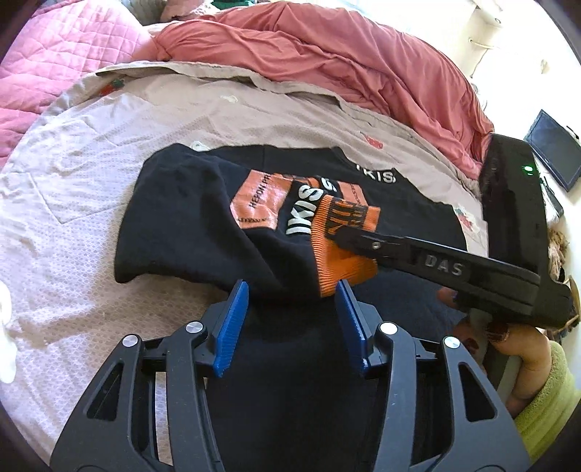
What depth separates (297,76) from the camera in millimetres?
469

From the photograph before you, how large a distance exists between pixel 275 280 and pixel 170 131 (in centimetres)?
25.0

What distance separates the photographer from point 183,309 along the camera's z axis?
0.131 m

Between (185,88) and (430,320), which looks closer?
(430,320)

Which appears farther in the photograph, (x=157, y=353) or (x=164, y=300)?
(x=164, y=300)

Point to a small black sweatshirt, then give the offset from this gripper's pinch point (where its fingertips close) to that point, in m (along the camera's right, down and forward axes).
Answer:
(182,214), offset (-0.073, -0.047, 0.009)

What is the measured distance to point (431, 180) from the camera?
46.0 centimetres

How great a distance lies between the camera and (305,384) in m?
0.113

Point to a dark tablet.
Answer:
(553,149)

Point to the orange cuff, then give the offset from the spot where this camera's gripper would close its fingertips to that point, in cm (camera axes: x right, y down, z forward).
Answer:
(330,258), offset (3.0, -1.6, 3.0)

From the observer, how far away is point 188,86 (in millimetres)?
340

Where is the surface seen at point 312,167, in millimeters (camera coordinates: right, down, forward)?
(28, -83, 278)

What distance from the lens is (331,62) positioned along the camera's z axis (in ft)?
1.557

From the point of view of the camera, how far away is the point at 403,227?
277 mm

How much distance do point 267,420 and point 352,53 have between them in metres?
0.733

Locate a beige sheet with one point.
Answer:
(91, 181)

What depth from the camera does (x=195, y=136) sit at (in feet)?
0.853

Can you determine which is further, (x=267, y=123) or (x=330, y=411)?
(x=267, y=123)

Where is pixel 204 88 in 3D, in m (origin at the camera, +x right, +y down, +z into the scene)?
(-0.171, -0.289, 0.358)

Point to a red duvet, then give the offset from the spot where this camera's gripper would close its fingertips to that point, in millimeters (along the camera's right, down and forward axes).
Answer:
(326, 54), offset (101, -520, 334)

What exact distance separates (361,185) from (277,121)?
0.580 feet

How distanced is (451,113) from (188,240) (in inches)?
36.47
